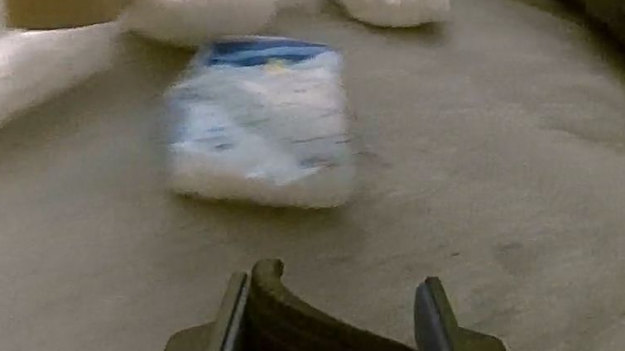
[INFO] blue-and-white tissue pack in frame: True.
